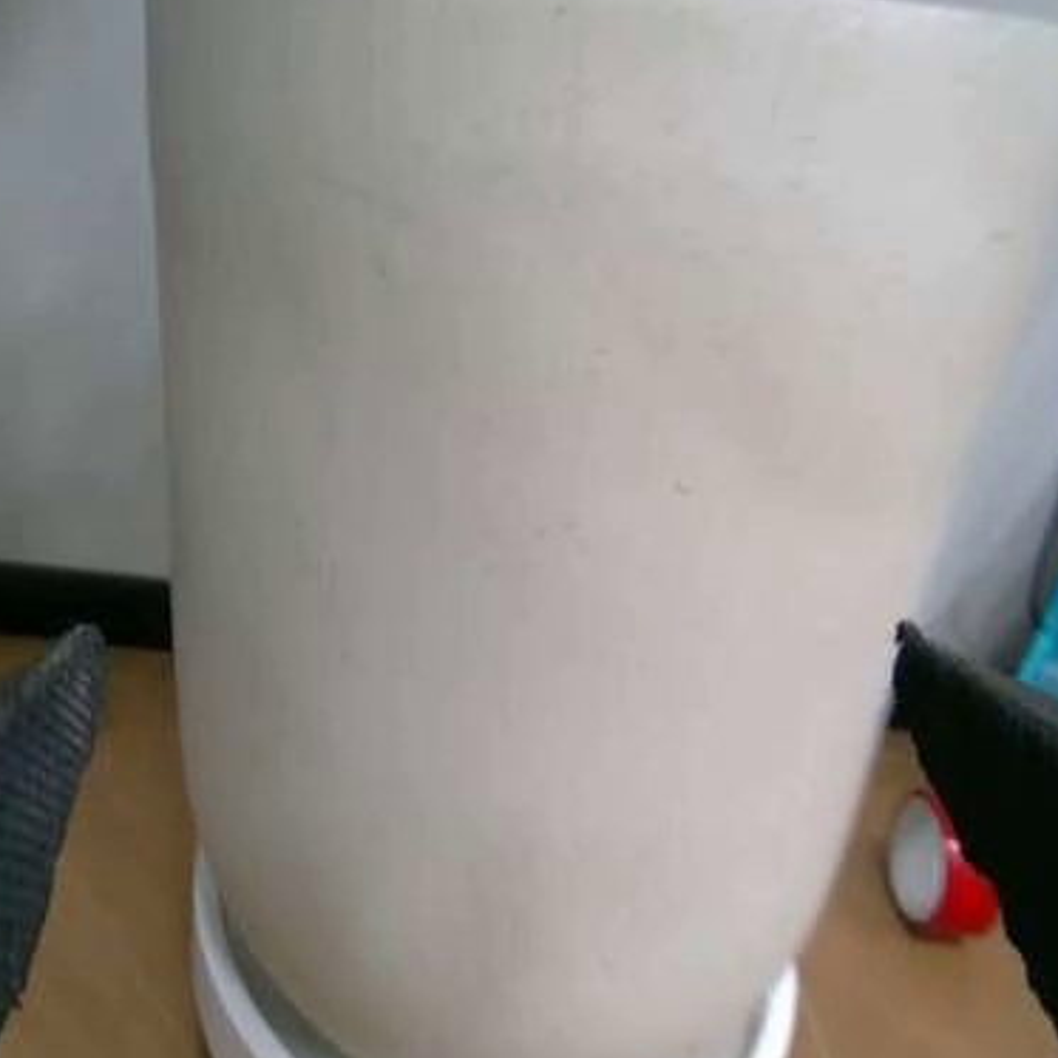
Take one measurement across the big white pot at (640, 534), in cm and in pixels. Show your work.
True size: about 32.6 cm
Opposite edges: (174, 534), (940, 534)
Apparent size = 940 - 174 = 766 px
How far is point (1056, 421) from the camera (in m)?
0.846
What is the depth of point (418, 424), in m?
0.310
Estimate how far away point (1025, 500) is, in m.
0.875
